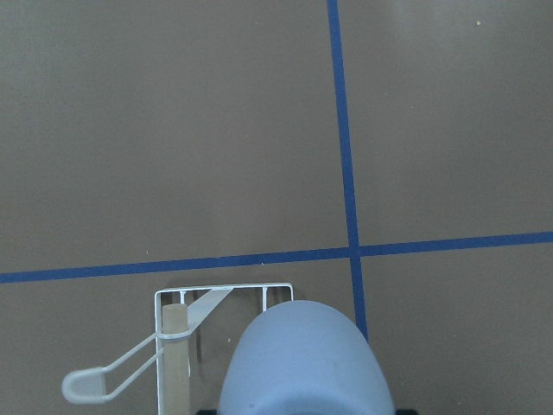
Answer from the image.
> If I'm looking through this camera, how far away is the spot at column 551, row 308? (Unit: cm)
It's about 37.3 centimetres away.
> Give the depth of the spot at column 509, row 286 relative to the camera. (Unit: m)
That's 0.376 metres.
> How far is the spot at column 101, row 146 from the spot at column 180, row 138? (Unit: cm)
Close to 8.1 centimetres.
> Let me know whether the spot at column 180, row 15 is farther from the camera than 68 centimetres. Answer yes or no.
No
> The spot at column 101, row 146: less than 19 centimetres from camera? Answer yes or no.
No
